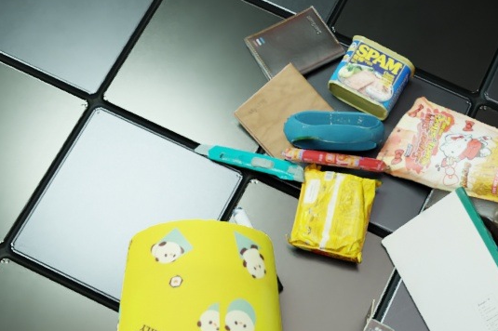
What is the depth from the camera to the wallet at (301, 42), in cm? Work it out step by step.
Opposite edges: (259, 66), (332, 31)
Actual size across the view: about 12.0 cm
Apparent size = sqrt((332 - 259)^2 + (66 - 31)^2) = 81 px
Focal length: about 850 px
Depth = focal length * actual size / apparent size = 850 * 12.0 / 81 = 125.9 cm
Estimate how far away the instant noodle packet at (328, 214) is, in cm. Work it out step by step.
Opposite edges: (343, 172), (323, 255)
Actual size across the view: about 11.8 cm
Apparent size = sqrt((343 - 323)^2 + (255 - 172)^2) = 85 px
Depth = focal length * actual size / apparent size = 850 * 11.8 / 85 = 118.0 cm
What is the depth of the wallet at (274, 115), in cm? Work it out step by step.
Opposite edges: (253, 138), (311, 85)
Actual size across the view: about 11.3 cm
Apparent size = sqrt((311 - 253)^2 + (138 - 85)^2) = 79 px
Depth = focal length * actual size / apparent size = 850 * 11.3 / 79 = 121.6 cm
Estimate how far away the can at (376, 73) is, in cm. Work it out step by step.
Opposite edges: (340, 60), (399, 94)
Actual size across the view: about 9.9 cm
Apparent size = sqrt((399 - 340)^2 + (94 - 60)^2) = 68 px
Depth = focal length * actual size / apparent size = 850 * 9.9 / 68 = 123.8 cm
